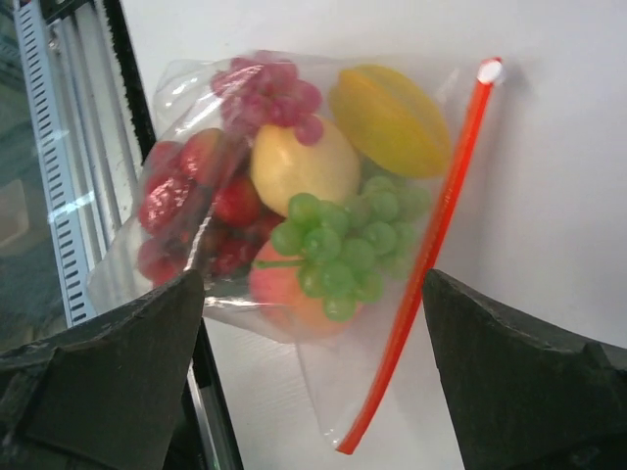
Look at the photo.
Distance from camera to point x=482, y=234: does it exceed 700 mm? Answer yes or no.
No.
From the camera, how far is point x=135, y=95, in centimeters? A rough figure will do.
It's 39 cm away.
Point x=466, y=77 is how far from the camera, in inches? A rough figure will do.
11 in.
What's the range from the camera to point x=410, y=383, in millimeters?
Approximately 268 mm.
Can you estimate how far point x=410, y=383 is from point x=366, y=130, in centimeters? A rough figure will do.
approx 18 cm
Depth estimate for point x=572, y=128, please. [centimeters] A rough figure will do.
Roughly 26 cm from the viewpoint.
